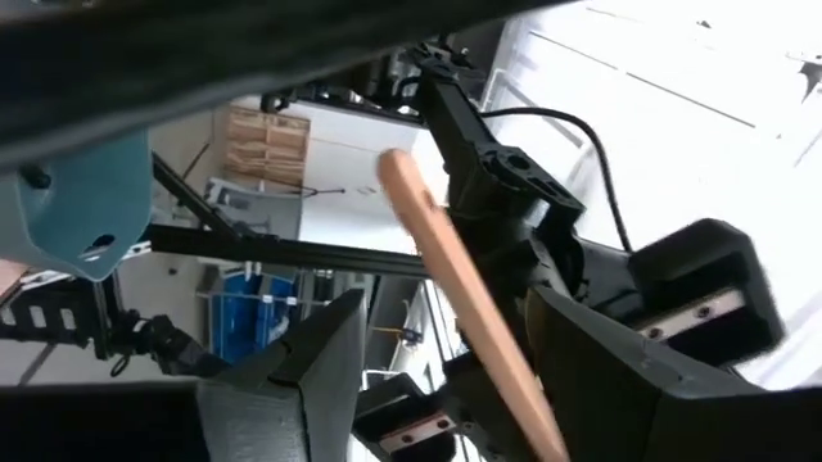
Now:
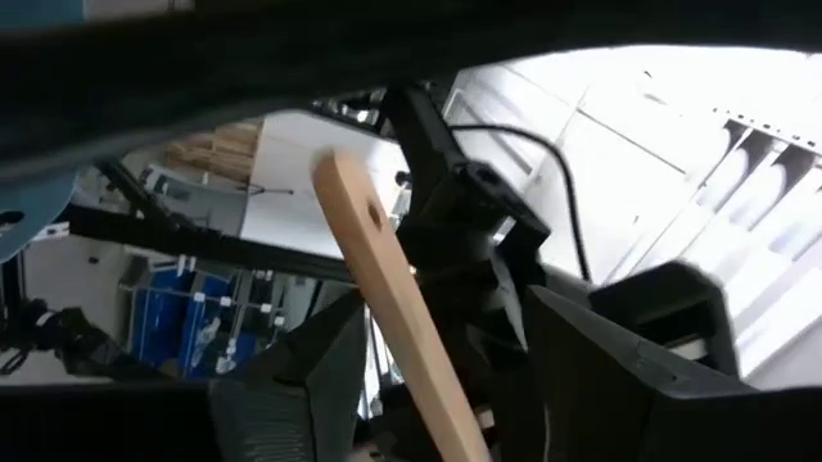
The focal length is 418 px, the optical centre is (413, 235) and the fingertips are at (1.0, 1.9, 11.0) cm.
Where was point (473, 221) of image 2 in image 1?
[509, 205]
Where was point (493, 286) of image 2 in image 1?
[534, 264]
